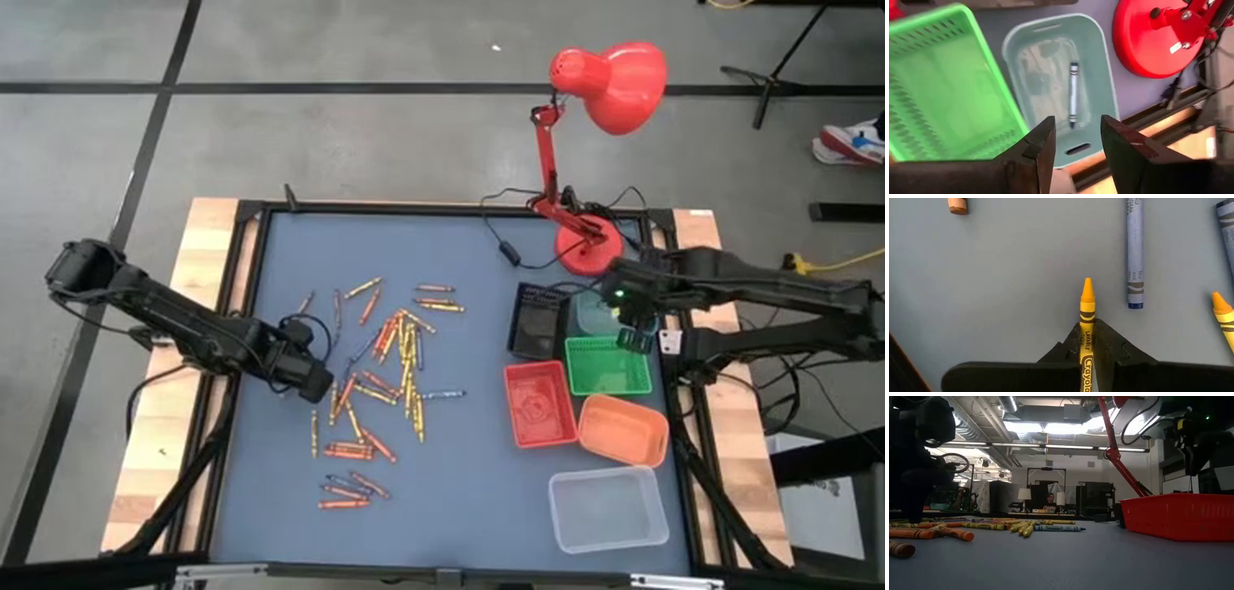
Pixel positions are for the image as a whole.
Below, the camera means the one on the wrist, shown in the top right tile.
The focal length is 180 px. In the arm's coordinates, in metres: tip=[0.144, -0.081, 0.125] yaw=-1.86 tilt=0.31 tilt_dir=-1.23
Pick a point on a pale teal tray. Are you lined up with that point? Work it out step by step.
Pale teal tray: at (1099, 81)
Spot straight below the gripper: (1044, 93)
Error right in the image ≈ 0.063 m
Error up in the image ≈ 0.018 m
Image right, in the arm's axes = (cos(yaw), sin(yaw)) = (cos(-1.86), sin(-1.86)) = (-0.285, -0.958)
Image up, in the arm's axes = (-sin(yaw), cos(yaw)) = (0.958, -0.285)
Move = error right · image right + error up · image up = 0.063 · (-0.285, -0.958) + 0.018 · (0.958, -0.285) = (-0.001, -0.065) m
New position = tip + move = (0.144, -0.081) + (-0.001, -0.065) = (0.143, -0.146) m
Length of the move = √((-0.001)² + (-0.065)²) = 0.065 m
Lined up (within 0.02 m)? 0.065 ≥ 0.02, so no
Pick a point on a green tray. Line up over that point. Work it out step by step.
Green tray: at (937, 81)
Spot straight below the gripper: (1044, 93)
Error right in the image ≈ -0.122 m
Error up in the image ≈ 0.019 m
Image right, in the arm's axes = (cos(yaw), sin(yaw)) = (cos(-1.86), sin(-1.86)) = (-0.285, -0.958)
Image up, in the arm's axes = (-sin(yaw), cos(yaw)) = (0.958, -0.285)
Move = error right · image right + error up · image up = -0.122 · (-0.285, -0.958) + 0.019 · (0.958, -0.285) = (0.053, 0.111) m
New position = tip + move = (0.144, -0.081) + (0.053, 0.111) = (0.197, 0.030) m
Length of the move = √(0.053² + 0.111²) = 0.123 m
Lined up to begin with (within 0.02 m)? 0.123 ≥ 0.02, so no
